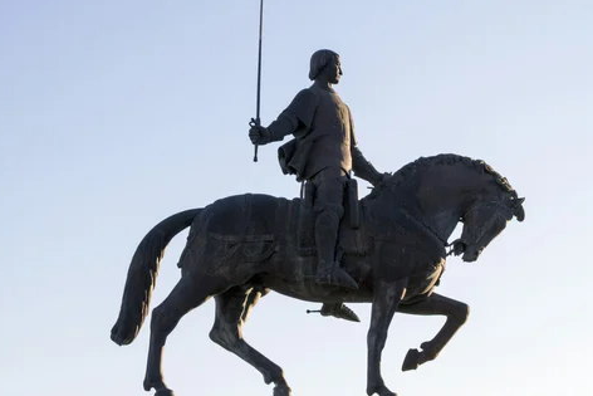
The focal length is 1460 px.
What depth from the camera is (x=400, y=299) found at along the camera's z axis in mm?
17881

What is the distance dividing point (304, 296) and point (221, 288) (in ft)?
3.44

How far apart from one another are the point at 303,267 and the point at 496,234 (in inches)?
98.1

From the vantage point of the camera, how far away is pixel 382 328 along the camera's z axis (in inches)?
698

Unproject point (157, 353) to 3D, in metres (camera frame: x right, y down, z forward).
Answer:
(-1.71, 1.92, 17.95)

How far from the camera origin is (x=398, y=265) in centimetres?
1785

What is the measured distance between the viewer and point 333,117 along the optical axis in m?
18.7

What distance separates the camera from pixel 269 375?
18286mm

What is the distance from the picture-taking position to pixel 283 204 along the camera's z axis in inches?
720

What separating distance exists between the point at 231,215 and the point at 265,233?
1.59 feet

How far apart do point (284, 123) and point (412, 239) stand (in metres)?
2.19

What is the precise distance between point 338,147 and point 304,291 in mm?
1907

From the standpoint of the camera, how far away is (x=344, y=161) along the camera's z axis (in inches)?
730

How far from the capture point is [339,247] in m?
17.9

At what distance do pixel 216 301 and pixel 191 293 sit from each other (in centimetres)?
78

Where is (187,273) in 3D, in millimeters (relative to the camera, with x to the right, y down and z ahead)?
(-1350, 937, 18139)

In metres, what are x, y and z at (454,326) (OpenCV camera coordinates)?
(2.01, 1.64, 18.63)

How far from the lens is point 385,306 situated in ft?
58.3
